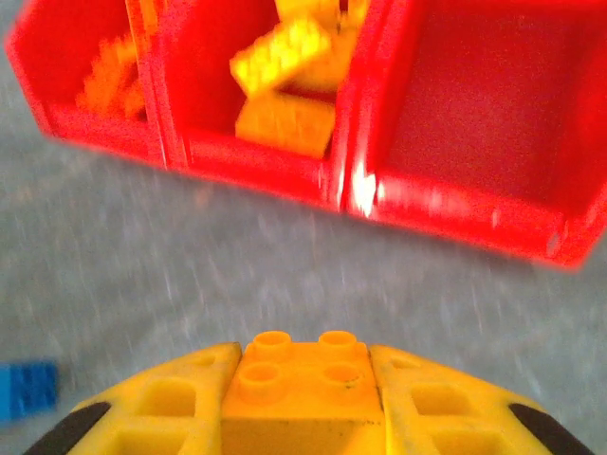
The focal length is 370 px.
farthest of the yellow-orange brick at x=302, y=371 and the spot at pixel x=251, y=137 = spot at pixel x=251, y=137
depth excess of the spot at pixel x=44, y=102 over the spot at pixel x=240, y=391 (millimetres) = 197
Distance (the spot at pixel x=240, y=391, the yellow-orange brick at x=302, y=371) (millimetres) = 14
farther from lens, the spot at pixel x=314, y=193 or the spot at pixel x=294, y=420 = spot at pixel x=314, y=193
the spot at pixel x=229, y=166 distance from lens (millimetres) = 228
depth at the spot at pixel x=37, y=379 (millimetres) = 240
